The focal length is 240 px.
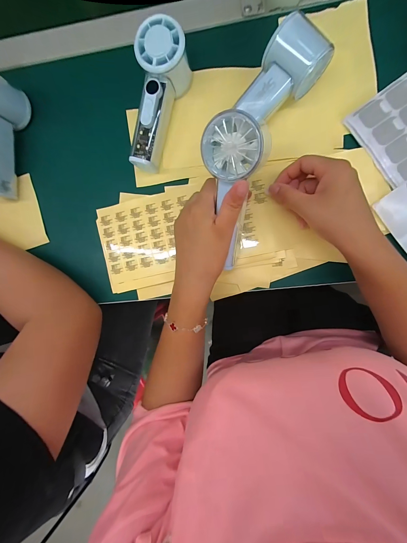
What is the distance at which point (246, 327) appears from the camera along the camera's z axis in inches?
20.68

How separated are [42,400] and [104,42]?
0.665 meters

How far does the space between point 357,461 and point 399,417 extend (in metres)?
0.045

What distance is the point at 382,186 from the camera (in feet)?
0.954

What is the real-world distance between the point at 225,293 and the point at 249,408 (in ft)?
0.462

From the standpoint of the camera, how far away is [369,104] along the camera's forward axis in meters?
0.286

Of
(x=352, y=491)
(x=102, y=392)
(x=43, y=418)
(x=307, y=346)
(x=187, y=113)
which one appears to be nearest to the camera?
(x=352, y=491)

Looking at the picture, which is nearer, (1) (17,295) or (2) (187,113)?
(1) (17,295)

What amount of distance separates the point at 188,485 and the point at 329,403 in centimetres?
13.1

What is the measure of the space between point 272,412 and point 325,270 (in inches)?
7.15

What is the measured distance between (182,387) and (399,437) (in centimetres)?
20.7

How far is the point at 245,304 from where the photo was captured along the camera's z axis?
53.2cm

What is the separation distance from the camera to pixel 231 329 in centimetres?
52.5

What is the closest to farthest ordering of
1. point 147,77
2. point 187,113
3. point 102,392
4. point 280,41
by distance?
point 280,41 → point 147,77 → point 187,113 → point 102,392

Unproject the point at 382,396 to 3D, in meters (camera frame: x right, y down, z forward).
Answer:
(0.141, 0.098, 0.185)

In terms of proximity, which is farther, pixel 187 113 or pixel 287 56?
pixel 187 113

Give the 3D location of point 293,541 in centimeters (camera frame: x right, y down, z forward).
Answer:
(5.6, 16.9, 14.7)

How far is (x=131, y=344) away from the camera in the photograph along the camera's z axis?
0.551 metres

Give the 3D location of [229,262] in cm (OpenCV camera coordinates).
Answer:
(3.0, -1.0, 26.8)

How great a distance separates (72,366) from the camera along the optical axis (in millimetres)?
260

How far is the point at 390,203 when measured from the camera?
11.15 inches

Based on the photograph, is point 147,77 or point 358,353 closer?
point 358,353

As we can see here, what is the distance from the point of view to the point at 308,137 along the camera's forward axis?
30.1 cm
